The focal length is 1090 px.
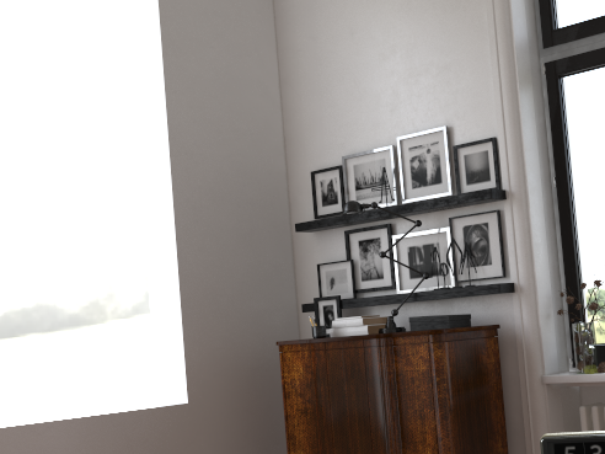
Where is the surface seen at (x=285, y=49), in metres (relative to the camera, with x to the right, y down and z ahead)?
(-0.11, -1.19, 7.40)

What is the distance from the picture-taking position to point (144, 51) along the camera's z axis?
22.4ft

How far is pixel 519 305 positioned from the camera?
6.07 meters

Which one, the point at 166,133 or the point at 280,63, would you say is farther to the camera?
the point at 280,63

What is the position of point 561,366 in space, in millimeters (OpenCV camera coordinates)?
(1462, 786, 6147)

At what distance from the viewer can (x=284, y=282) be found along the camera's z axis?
723cm

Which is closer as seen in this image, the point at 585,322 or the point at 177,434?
the point at 585,322

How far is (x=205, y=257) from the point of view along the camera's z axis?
6.76 metres

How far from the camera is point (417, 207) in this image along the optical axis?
21.0 ft

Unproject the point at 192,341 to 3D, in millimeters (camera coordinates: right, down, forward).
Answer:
(-668, 695, 6590)

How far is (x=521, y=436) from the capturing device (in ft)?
19.9

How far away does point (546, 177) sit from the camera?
20.6 ft

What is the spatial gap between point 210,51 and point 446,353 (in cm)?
258

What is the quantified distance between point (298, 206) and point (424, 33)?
1450 mm

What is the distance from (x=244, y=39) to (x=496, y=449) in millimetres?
3125

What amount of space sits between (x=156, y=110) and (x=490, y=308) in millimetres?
2352

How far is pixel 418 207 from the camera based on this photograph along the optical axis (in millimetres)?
6389

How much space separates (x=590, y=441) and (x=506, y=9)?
396 centimetres

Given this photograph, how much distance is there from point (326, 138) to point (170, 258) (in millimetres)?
1331

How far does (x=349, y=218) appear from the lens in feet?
22.2

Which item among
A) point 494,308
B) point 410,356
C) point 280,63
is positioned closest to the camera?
point 410,356

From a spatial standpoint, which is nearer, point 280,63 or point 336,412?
point 336,412

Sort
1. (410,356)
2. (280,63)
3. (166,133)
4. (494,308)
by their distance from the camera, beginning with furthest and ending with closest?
(280,63) → (166,133) → (494,308) → (410,356)
